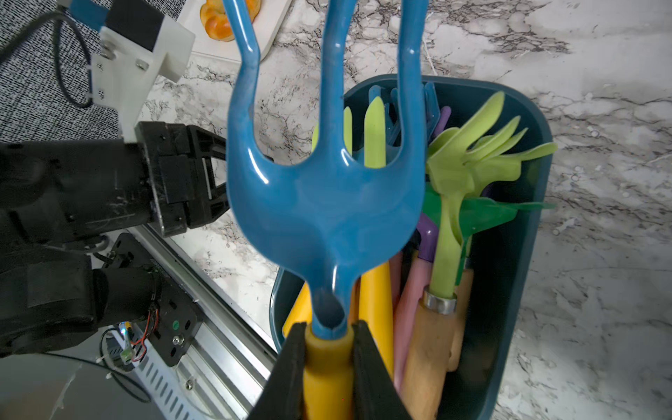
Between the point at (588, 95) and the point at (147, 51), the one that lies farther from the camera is the point at (588, 95).
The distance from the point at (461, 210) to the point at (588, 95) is 191 mm.
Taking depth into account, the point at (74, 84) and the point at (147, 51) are 430 mm apart.
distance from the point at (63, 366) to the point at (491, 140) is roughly 595 mm
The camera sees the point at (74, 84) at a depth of 394 mm.
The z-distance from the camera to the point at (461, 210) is 161 mm.
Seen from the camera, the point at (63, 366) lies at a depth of 341 mm.
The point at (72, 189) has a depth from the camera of 130 mm.
